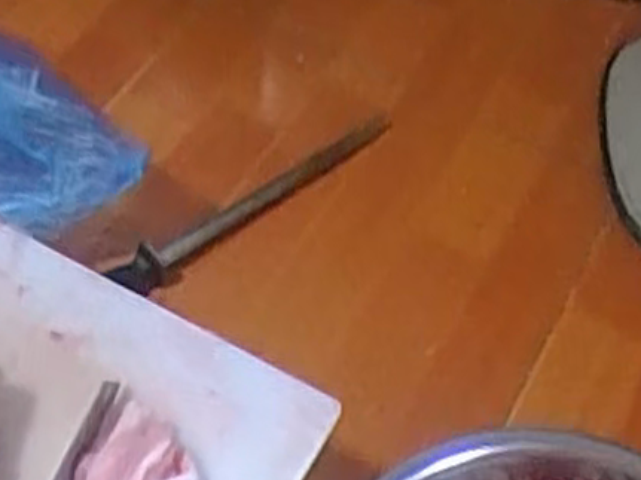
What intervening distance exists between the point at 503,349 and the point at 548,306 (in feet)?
0.20

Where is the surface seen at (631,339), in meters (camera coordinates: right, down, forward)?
(0.295, 0.095, 1.085)

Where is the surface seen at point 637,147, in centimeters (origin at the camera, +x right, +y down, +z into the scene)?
(32.9, -9.6, 118.2)

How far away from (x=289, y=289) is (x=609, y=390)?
12.87 inches

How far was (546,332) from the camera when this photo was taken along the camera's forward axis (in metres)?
1.07

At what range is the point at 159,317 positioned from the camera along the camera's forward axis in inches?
27.76

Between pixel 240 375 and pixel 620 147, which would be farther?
pixel 620 147

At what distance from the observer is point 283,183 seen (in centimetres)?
114.8

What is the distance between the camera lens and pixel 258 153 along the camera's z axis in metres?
1.14

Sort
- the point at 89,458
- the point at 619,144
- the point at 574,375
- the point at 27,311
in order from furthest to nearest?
1. the point at 619,144
2. the point at 574,375
3. the point at 27,311
4. the point at 89,458

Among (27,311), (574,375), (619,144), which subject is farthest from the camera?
(619,144)

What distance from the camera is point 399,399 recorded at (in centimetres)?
111.4

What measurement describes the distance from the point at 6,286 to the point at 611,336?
61.2 centimetres

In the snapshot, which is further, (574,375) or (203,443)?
(574,375)

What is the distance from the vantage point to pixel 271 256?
115.2 centimetres

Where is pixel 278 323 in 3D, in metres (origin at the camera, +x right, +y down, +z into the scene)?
(-0.042, 0.084, 1.137)

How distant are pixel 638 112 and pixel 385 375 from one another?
38.0 centimetres

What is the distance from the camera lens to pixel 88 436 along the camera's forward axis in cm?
63.9

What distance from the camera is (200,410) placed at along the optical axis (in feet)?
2.22

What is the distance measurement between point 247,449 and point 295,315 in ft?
1.54

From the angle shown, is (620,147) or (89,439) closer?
(89,439)

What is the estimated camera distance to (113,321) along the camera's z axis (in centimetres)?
69.1

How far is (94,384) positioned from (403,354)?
1.625 ft
